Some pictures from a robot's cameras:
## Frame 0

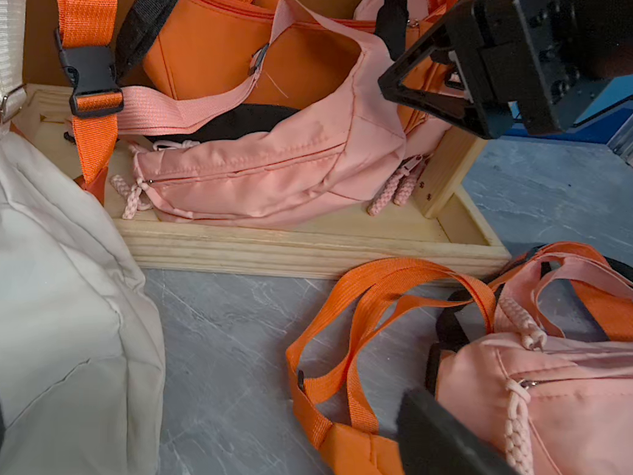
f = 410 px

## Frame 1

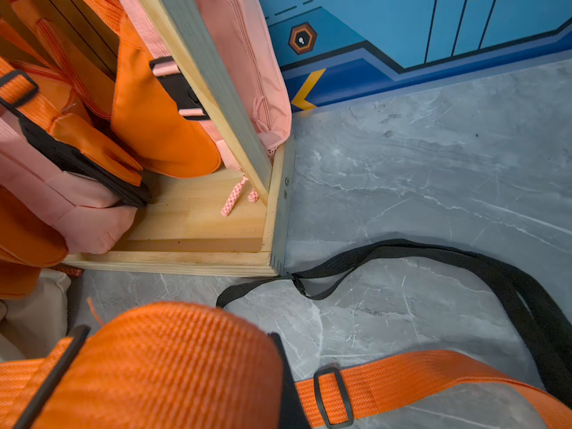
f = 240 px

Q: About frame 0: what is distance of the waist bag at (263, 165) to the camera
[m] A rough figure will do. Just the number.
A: 0.34
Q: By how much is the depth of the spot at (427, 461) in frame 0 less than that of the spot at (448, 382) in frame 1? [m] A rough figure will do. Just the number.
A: 0.11
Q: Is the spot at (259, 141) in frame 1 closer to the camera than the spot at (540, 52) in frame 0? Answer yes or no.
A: no
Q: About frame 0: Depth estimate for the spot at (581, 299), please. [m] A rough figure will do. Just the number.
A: 0.57
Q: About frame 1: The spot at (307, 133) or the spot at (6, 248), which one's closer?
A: spot at (6, 248)
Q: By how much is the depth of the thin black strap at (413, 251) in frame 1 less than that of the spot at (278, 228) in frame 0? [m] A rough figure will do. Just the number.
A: 0.14
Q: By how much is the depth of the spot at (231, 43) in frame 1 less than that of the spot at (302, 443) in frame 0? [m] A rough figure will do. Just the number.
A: 0.06
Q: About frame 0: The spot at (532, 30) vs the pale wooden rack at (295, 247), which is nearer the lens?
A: spot at (532, 30)
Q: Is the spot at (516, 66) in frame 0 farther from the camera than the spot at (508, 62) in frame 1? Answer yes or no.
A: no
